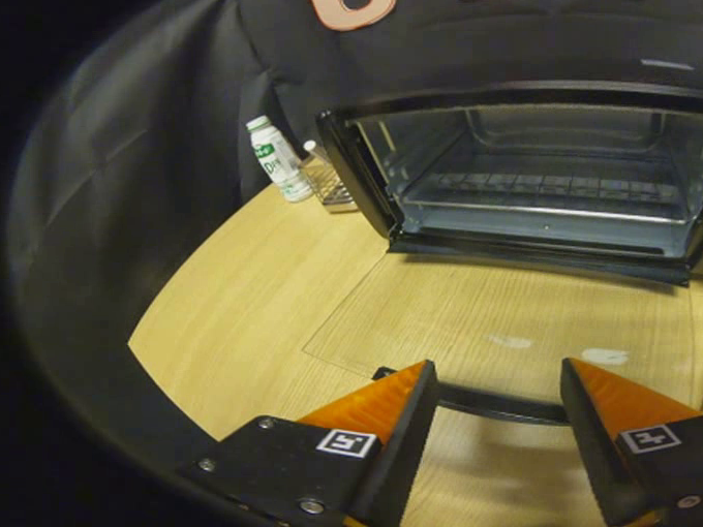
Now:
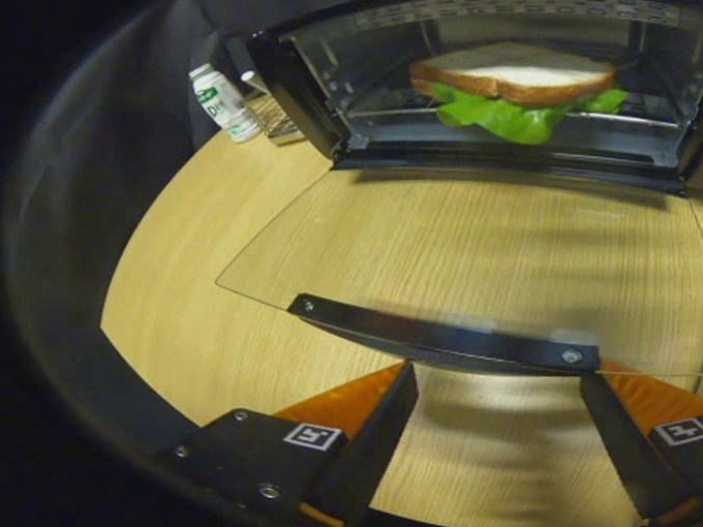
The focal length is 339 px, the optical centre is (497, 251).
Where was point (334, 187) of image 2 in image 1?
[387, 264]
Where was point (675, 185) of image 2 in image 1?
[681, 274]
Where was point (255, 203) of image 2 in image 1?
[310, 265]
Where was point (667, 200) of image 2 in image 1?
[673, 287]
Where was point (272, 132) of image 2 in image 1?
[326, 199]
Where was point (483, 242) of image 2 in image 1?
[515, 320]
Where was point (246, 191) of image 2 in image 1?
[301, 253]
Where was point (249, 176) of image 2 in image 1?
[303, 238]
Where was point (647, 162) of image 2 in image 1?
[658, 254]
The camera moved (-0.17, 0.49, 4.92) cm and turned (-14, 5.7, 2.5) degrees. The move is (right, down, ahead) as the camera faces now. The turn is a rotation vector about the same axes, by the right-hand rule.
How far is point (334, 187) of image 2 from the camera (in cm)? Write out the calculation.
Same point in image 1: (387, 264)
Lens distortion: too large to triangulate
Depth: about 31.5 cm
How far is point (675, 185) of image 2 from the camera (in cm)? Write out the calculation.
Same point in image 1: (681, 274)
Lens distortion: too large to triangulate
Depth: about 21.5 cm
